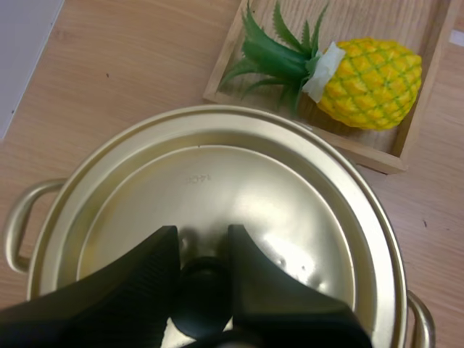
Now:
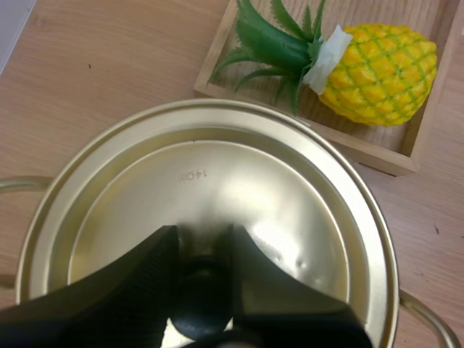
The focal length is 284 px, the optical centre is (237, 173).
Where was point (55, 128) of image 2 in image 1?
[77, 132]
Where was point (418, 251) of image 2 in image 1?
[407, 242]
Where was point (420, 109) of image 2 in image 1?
[409, 114]
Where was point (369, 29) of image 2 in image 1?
[361, 44]
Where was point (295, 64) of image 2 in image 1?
[295, 75]
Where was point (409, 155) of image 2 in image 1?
[399, 156]
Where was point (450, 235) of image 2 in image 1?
[437, 228]
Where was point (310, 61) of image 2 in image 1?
[308, 74]
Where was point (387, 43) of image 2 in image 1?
[376, 58]
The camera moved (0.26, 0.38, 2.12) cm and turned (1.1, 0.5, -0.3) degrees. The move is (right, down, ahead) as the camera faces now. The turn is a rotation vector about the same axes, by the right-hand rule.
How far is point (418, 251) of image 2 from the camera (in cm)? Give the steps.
Match in image 1: (407, 242)
Lens distortion: small
With the camera's turn undone = (407, 242) rotated by (-1.1, -0.5, 0.3) degrees = (404, 248)
Parallax in x = 404 - 418 = -14 px
Pixels from centre = 404 - 237 = 167 px
Depth = (focal length * move right - pixels from centre * move ahead) / parallax = (284 * 0.26 - 167 * 2.12) / (-14) = (73.84 - 354.04) / (-14) = -280.2 / (-14) = 20.0 cm
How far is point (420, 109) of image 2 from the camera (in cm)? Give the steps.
Match in image 1: (409, 114)
Lens distortion: small
With the camera's turn undone = (409, 114) rotated by (-1.1, -0.5, 0.3) degrees = (405, 121)
Parallax in x = 405 - 420 = -15 px
Pixels from centre = 405 - 237 = 168 px
Depth = (focal length * move right - pixels from centre * move ahead) / parallax = (284 * 0.26 - 168 * 2.12) / (-15) = (73.84 - 356.16) / (-15) = -282.32 / (-15) = 18.8 cm
